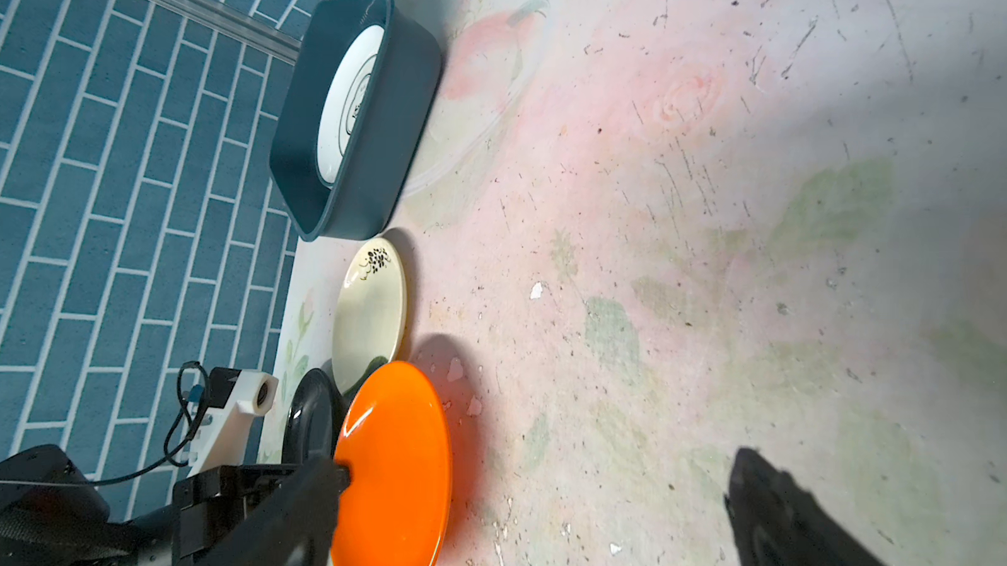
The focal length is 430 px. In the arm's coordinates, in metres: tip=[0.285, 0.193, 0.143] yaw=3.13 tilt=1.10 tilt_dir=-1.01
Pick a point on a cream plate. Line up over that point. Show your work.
Cream plate: at (369, 314)
Spot straight below the gripper: (750, 442)
Error right in the image ~ -0.366 m
Error up in the image ~ 0.103 m
Image right, in the arm's axes = (cos(yaw), sin(yaw)) = (cos(3.13), sin(3.13)) = (-1.000, 0.012)
Image up, in the arm's axes = (-sin(yaw), cos(yaw)) = (-0.012, -1.000)
Move = error right * image right + error up * image up = -0.366 * (-1.000, 0.012) + 0.103 * (-0.012, -1.000) = (0.365, -0.107) m
Goal = tip + move = (0.285, 0.193) + (0.365, -0.107) = (0.650, 0.086) m
Distance to move = sqrt(0.365**2 + (-0.107)**2) = 0.380 m
Already lined up (within 0.02 m)? 0.380 >= 0.02, so no
